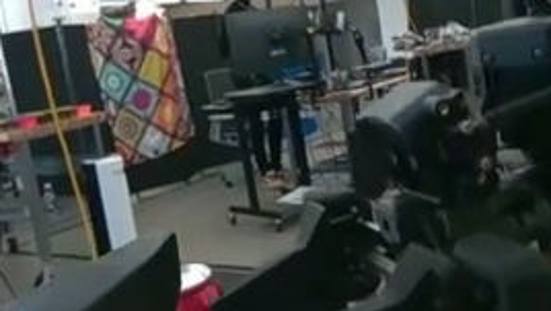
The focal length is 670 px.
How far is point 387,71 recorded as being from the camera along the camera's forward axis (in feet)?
17.57

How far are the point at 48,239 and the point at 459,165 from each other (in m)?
4.21

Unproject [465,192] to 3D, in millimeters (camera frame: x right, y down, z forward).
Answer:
(84, 16, 285)

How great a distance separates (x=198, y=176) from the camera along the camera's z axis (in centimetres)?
631.5

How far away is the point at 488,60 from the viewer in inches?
12.57

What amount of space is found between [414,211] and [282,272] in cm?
7.5

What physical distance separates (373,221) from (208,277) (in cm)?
12.0

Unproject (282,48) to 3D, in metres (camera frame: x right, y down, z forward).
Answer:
(0.063, -0.740, 4.630)

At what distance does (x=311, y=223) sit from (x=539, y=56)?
5.48 inches

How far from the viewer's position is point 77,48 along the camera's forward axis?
18.546 ft

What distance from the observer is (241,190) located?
558.4 centimetres

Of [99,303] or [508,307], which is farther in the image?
[508,307]

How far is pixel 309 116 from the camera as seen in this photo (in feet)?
17.84

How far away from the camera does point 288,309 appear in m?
0.34

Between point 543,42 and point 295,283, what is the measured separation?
0.550 feet

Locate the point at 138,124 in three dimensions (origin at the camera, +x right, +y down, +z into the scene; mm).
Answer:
(-1191, -275, 6074)

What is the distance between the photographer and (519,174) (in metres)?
0.31

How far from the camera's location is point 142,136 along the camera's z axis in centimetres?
609.2
